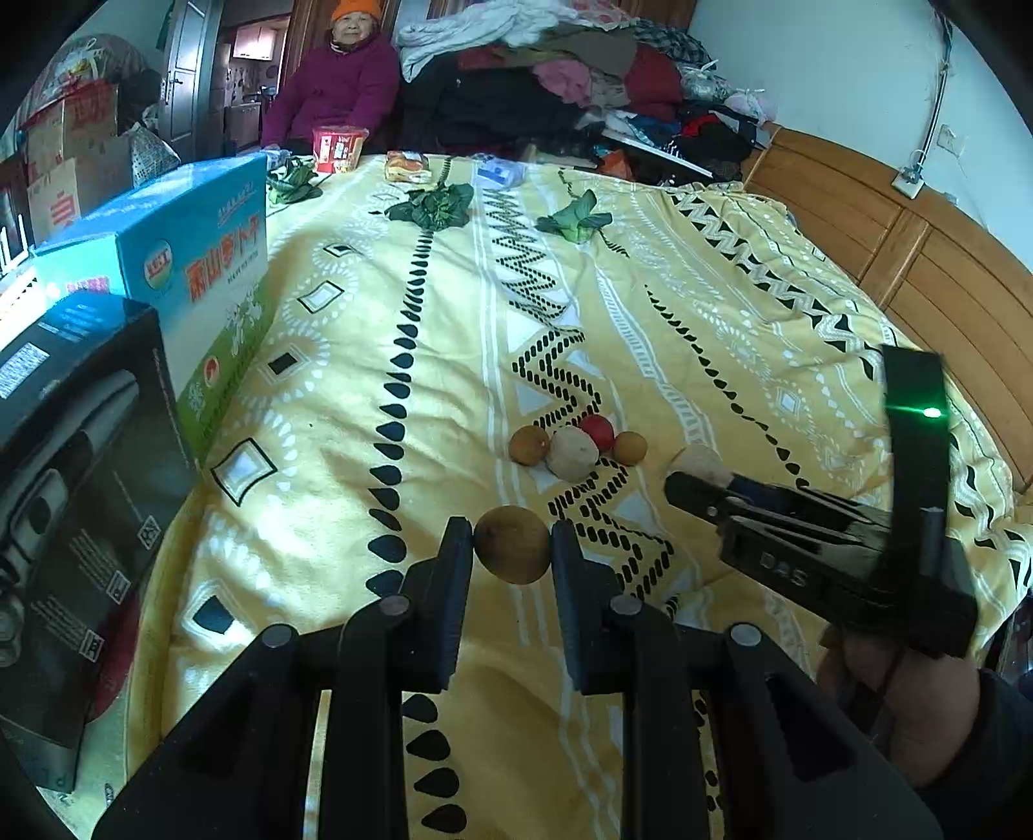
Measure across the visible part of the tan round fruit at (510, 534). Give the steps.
Real size ≈ 2.4 cm
Edges: (509, 506), (514, 583)
Size in pixels = sqrt((514 - 509)^2 + (583 - 506)^2) = 77 px
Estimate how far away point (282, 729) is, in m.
0.042
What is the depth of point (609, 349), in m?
0.370
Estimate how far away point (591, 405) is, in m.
0.305
